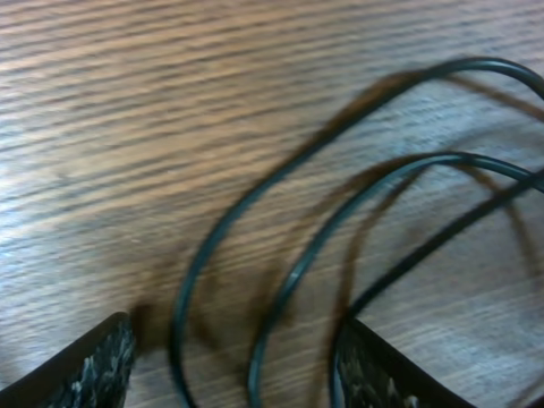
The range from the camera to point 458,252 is five inches.
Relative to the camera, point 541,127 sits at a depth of five inches.
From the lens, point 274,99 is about four inches away.
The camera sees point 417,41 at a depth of four inches.
